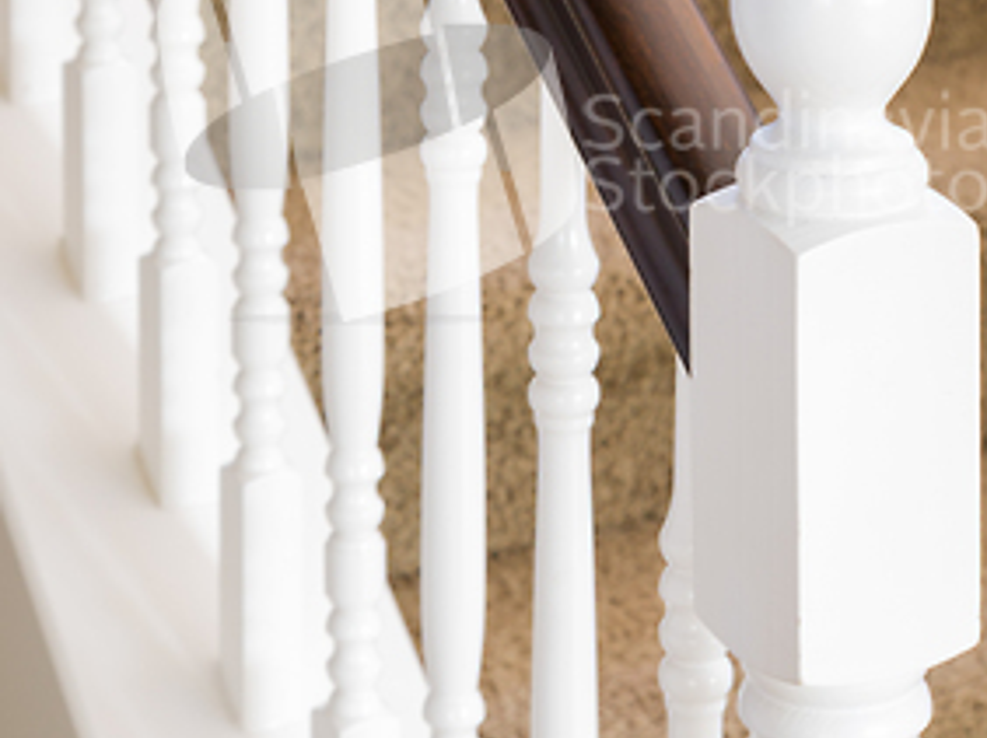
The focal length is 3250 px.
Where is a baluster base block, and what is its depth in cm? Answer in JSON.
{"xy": [260, 596], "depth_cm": 189.2}
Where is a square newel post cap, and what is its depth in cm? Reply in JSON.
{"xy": [834, 327], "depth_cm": 132.7}
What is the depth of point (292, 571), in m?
1.90
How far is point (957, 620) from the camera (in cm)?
136.7
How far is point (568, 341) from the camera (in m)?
1.57
